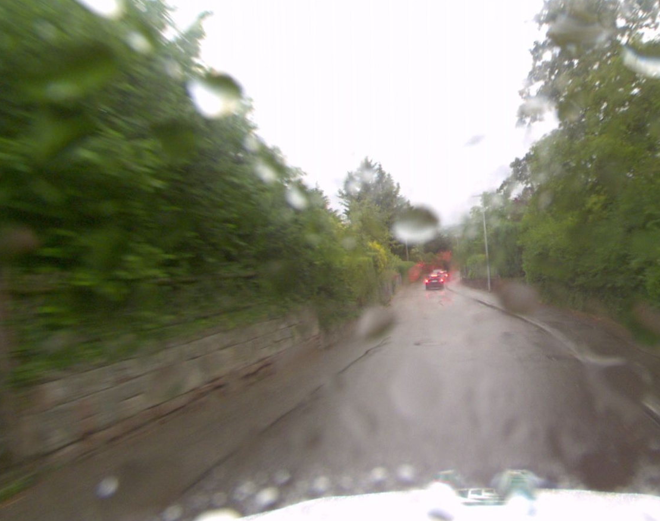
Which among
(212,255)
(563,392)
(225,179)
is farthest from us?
(212,255)

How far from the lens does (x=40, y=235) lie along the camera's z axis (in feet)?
18.2

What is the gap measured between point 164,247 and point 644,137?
10276 mm

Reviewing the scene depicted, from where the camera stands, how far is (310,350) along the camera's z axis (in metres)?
11.4

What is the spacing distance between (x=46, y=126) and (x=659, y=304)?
8.43 meters

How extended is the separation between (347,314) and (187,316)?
8.07 metres

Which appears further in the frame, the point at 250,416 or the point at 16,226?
the point at 250,416

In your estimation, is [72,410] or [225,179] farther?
[225,179]

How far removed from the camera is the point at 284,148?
10755 millimetres

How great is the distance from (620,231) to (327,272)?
6.28m

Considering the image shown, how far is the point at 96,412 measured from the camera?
563 cm

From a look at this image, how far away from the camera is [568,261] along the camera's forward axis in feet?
53.8

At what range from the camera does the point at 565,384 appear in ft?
23.0

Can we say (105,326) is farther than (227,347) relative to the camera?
No

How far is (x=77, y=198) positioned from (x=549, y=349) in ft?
26.3

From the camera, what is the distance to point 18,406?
198 inches

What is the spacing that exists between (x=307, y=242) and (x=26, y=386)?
7.21m

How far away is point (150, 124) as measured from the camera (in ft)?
21.2

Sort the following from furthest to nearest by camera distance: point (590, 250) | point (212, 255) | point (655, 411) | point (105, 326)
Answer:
point (590, 250), point (212, 255), point (105, 326), point (655, 411)

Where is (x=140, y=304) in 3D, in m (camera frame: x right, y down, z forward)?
(-1.86, 0.47, 6.77)

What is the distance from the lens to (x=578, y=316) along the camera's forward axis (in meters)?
14.6

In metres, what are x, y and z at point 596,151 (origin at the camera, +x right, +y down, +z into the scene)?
(5.01, -2.03, 10.03)

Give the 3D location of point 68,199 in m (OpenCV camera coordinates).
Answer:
(-2.05, -0.49, 5.50)
